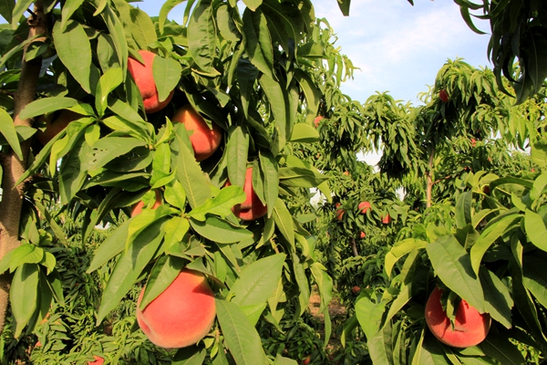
- Does the red peach located at column 179, row 312 fit in 18 centimetres of space side to side? Return a boolean.
- true
